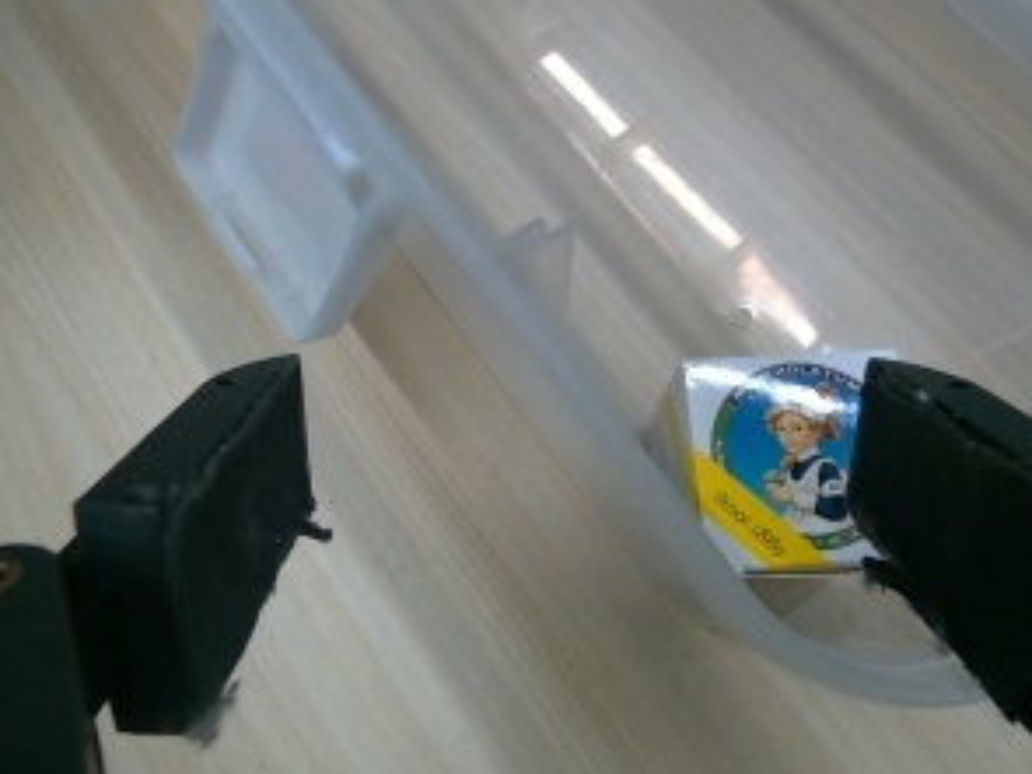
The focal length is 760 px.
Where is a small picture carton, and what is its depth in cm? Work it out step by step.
Location: (771, 471)
Edges: (773, 358), (773, 572)
Span in the image = 572 - 358 = 214 px
True span: about 4.3 cm
Distance from the camera = focal length * true span / span in the image = 760 * 4.3 / 214 = 15.3 cm
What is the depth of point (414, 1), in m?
0.27
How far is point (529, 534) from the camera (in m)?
0.21
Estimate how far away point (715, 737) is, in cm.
19.7
